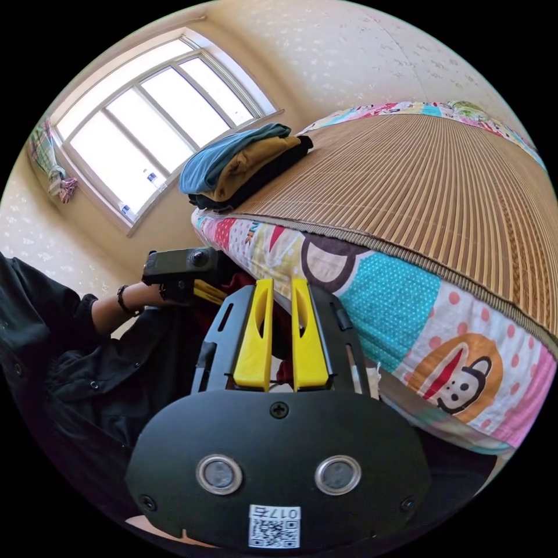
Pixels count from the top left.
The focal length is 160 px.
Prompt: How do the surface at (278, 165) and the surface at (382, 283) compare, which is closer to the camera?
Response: the surface at (382, 283)

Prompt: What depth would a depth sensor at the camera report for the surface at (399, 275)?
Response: Roughly 13.6 centimetres.

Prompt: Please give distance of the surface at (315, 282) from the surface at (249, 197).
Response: I get 47.4 centimetres.

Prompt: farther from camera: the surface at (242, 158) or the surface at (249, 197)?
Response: The surface at (249, 197) sits farther back.

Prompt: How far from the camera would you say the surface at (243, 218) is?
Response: That's 40.3 centimetres.

